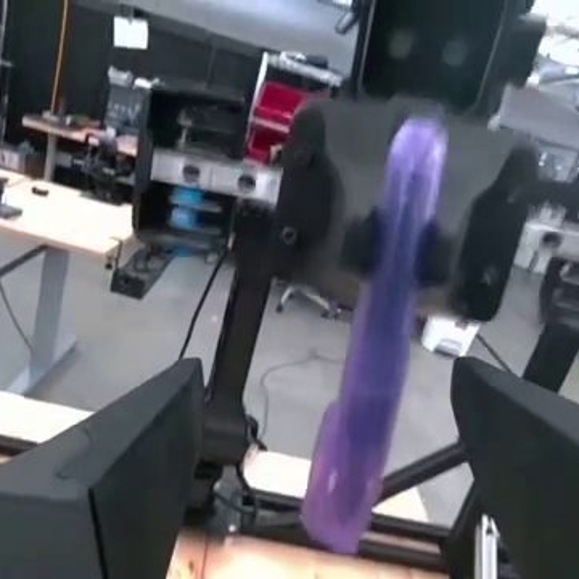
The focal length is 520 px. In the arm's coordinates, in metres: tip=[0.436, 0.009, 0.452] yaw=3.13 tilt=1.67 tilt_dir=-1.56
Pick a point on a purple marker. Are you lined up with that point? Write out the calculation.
Purple marker: pixel (377, 354)
Spot straight below the gripper: (334, 385)
Offset right in the image ≈ 0.004 m
Offset up in the image ≈ -0.008 m (as if seen from straight overhead; perspective puts the point's pixel above the landing spot)
Image right, in the arm's axes = (cos(yaw), sin(yaw)) = (cos(3.13), sin(3.13)) = (-1.000, 0.012)
Image up, in the arm's axes = (-sin(yaw), cos(yaw)) = (-0.012, -1.000)
Move = offset right × image right + offset up × image up = 0.004 × (-1.000, 0.012) + (-0.008) × (-0.012, -1.000) = (-0.004, 0.008) m
Target = tip + move = (0.436, 0.009) + (-0.004, 0.008) = (0.432, 0.017) m
Distance to move = √((-0.004)² + 0.008²) = 0.009 m
Lined up (within 0.02 m)? 0.009 < 0.02, so yes
